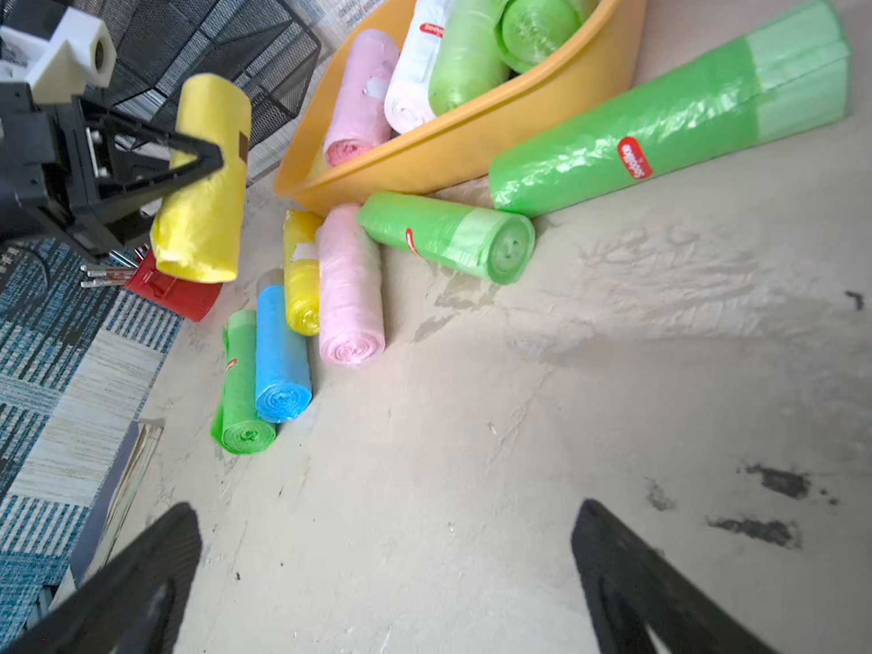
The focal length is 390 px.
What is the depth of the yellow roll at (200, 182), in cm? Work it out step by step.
Physical size ≈ 13.9 cm
Opposite edges: (191, 280), (212, 73)
Size in pixels = √((212 - 191)² + (280 - 73)²) = 208 px
Depth = focal length × physical size / size in pixels = 390 × 13.9 / 208 = 26.1 cm
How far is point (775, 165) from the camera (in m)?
0.180
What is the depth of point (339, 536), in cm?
25.5
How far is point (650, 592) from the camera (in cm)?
6.9
